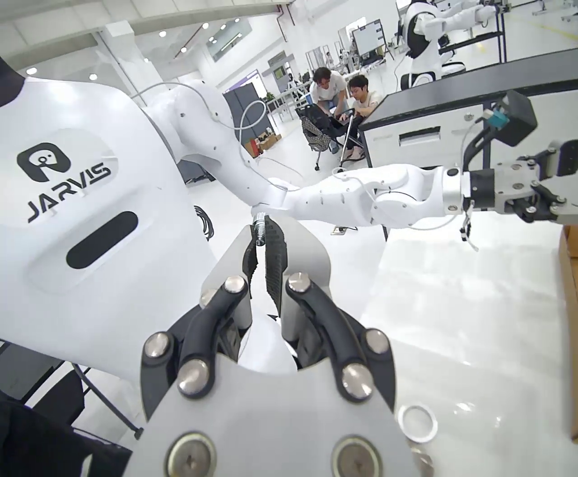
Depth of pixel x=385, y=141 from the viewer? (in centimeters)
71 cm.
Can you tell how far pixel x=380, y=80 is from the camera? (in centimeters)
396 cm.
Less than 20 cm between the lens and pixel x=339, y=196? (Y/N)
N.
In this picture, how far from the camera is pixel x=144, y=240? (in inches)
9 in.
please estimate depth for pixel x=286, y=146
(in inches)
164 in.
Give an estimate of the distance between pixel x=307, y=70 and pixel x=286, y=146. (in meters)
2.88 m.
